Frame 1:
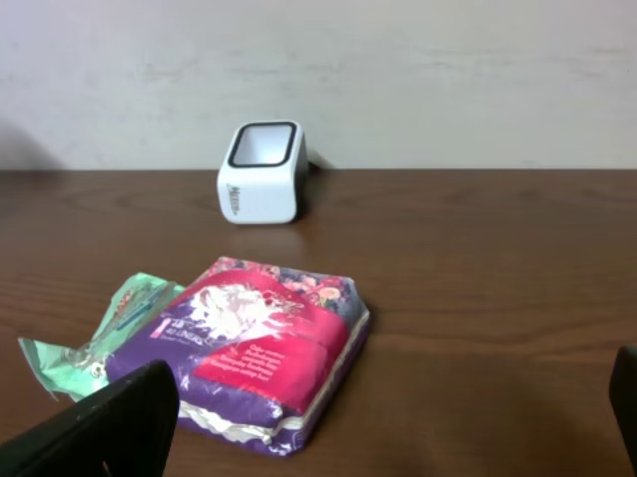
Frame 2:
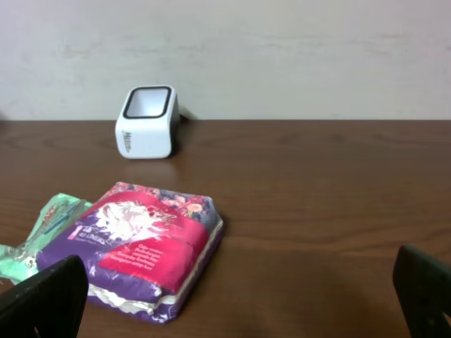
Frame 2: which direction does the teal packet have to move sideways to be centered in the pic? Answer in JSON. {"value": "right"}
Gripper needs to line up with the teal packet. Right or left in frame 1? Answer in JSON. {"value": "left"}
